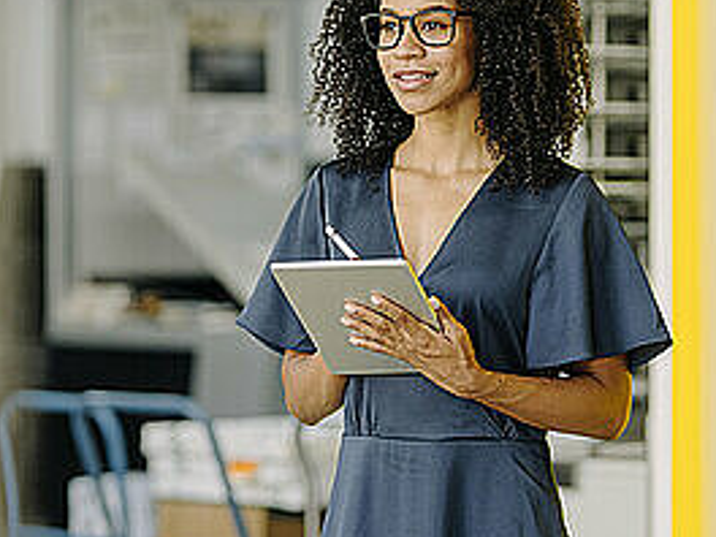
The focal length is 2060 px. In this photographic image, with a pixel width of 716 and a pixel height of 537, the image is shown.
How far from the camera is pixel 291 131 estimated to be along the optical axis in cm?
368

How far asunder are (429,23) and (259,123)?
3.33ft

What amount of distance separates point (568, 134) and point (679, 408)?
0.67 meters

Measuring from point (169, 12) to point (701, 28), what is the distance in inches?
34.4

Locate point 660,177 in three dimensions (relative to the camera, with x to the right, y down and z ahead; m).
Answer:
(0.50, -0.15, 3.42)

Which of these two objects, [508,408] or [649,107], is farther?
[649,107]

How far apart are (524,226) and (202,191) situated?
103 centimetres

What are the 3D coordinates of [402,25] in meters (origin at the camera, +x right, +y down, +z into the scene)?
(0.06, -0.32, 2.68)

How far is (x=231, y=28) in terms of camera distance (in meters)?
3.52

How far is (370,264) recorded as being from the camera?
7.97 ft

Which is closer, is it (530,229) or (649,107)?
(530,229)

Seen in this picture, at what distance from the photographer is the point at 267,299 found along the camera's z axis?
2.78 meters

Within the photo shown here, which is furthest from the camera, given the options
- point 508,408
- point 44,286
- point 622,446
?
point 622,446

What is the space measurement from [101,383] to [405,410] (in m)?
0.79

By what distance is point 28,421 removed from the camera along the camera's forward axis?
9.15 feet

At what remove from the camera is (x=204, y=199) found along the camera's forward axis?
140 inches

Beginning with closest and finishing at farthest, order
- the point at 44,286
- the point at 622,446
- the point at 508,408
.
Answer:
the point at 508,408 < the point at 44,286 < the point at 622,446

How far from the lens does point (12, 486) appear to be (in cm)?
276

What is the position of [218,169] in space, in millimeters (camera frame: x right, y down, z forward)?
(-242, -172, 3575)

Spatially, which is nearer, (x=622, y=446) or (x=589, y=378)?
(x=589, y=378)

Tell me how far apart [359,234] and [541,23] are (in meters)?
0.37

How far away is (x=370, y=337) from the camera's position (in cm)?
251

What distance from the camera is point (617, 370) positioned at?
2693 mm
